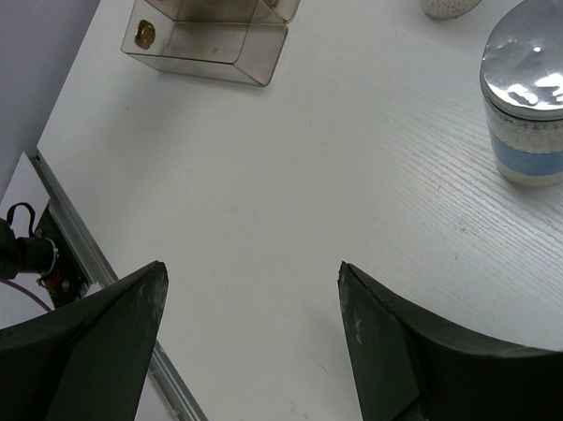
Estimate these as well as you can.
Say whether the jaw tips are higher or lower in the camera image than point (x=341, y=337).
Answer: higher
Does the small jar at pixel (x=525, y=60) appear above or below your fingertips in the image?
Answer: above
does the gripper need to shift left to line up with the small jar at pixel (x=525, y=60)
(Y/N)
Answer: N
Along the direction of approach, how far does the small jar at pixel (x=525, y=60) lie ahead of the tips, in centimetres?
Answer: 8.0 centimetres
